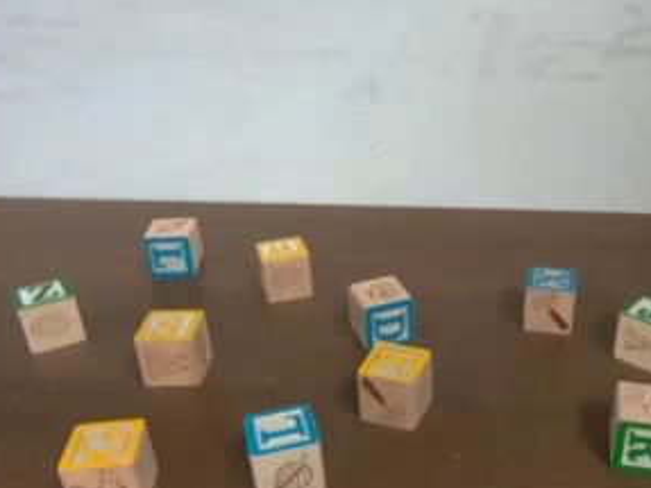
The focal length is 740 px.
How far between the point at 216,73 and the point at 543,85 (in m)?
0.26

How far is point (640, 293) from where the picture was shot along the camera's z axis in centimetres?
47.9

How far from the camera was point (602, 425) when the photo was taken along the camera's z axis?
14.20 inches

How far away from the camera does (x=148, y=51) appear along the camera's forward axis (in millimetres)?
622

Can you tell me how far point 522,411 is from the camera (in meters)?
0.38

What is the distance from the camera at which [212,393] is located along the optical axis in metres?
0.42

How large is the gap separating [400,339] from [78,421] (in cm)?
17.8

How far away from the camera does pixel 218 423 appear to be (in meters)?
0.40

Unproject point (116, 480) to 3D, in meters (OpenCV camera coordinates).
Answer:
(-0.087, 0.102, 0.332)

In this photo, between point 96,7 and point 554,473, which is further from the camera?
point 96,7

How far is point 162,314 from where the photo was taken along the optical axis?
43.5 cm

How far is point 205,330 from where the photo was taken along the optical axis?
1.432 feet

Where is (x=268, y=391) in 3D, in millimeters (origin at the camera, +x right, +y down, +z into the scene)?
(-30, 82, 416)

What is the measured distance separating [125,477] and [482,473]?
0.16 m

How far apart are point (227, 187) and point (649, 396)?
424 mm

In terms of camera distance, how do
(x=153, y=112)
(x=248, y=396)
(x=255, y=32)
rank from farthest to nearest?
(x=153, y=112) > (x=255, y=32) > (x=248, y=396)

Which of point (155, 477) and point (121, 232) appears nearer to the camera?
point (155, 477)

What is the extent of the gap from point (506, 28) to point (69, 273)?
367mm

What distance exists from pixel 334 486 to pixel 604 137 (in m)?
0.38

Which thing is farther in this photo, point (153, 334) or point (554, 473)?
point (153, 334)

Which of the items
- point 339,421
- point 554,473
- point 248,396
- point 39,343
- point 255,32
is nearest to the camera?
point 554,473

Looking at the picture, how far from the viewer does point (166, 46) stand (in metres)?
0.62

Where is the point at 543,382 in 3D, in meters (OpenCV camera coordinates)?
(0.123, 0.079, 0.400)
